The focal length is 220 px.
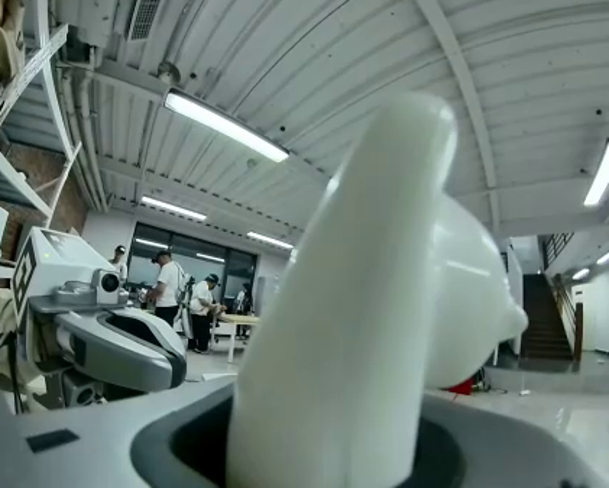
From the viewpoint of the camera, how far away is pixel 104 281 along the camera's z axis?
14.8 centimetres

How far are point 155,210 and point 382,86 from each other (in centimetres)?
430.1

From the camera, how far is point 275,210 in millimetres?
4078

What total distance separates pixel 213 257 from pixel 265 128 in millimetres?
2708

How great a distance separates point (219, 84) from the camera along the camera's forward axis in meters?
1.68

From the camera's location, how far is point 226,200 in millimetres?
3847

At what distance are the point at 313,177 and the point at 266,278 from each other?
225.1 cm

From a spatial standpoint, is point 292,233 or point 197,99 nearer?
point 197,99

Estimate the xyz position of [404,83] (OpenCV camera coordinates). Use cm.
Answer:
(80.6, -131.8, 150.3)

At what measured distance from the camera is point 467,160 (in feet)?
6.93

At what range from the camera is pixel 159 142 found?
2.39 m

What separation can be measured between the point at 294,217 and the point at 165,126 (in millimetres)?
2697

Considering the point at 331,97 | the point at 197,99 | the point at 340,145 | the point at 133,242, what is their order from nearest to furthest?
the point at 197,99 < the point at 331,97 < the point at 340,145 < the point at 133,242

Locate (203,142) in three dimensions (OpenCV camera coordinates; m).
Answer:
(-1.225, -1.264, 2.436)

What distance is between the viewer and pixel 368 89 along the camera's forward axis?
1634 millimetres

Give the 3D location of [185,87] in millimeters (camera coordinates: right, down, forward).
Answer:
(-1082, -1485, 1676)

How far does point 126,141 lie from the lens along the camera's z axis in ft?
7.55

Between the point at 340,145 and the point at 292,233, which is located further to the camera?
the point at 292,233

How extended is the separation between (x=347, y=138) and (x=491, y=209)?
239.6 cm

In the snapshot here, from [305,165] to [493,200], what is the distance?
98.55 inches

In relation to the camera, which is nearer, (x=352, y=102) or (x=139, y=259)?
(x=352, y=102)

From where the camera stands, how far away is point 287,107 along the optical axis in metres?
1.94

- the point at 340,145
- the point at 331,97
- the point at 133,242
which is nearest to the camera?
the point at 331,97
